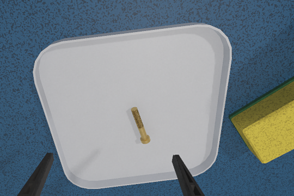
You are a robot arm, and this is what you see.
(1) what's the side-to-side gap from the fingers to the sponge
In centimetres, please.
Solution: Right by 17.2 cm.
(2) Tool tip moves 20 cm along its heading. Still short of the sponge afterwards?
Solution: No.
